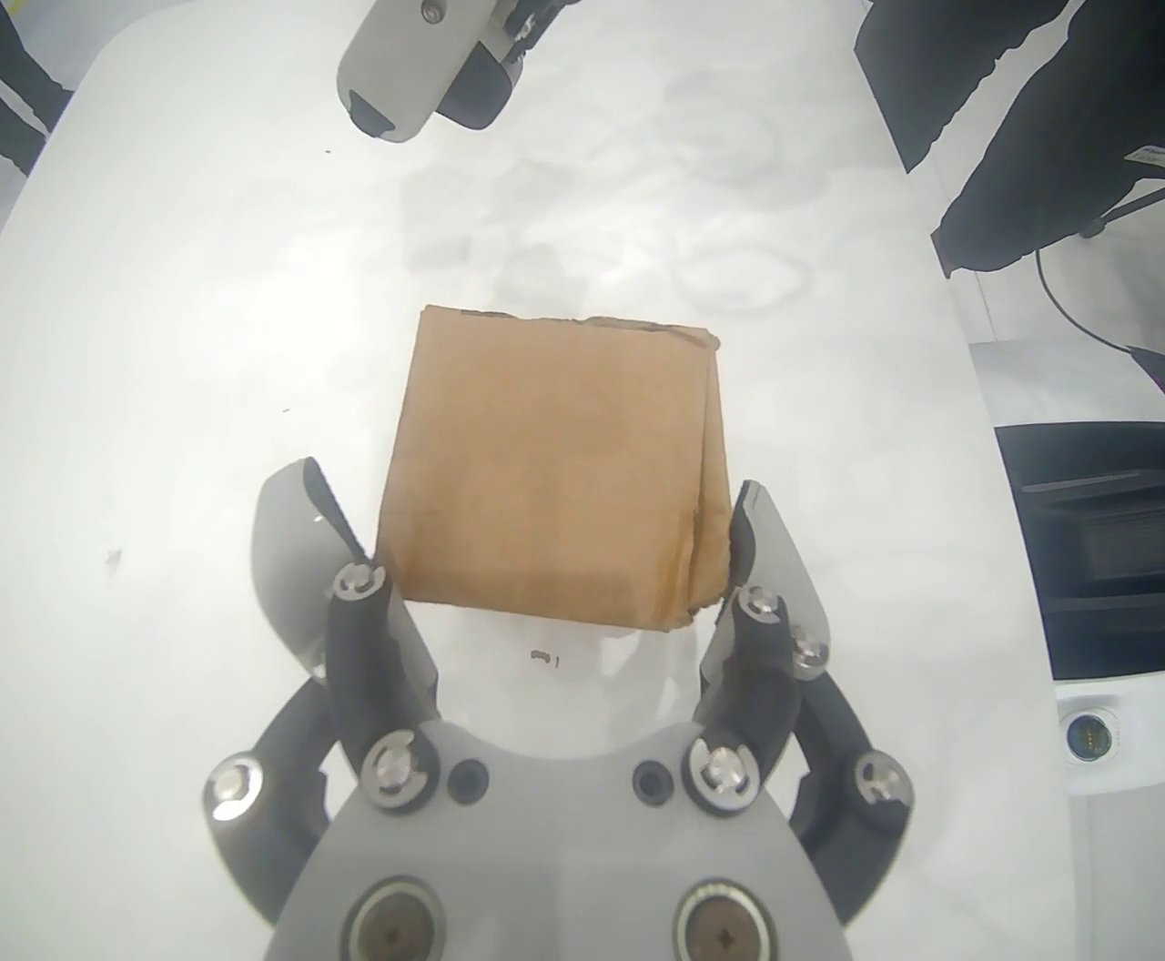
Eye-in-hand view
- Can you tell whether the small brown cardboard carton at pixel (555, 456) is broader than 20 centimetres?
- No.
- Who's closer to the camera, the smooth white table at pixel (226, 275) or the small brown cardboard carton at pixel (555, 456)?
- The small brown cardboard carton.
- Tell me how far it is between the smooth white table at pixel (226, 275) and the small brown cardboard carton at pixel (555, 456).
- Approximately 0.251 metres.
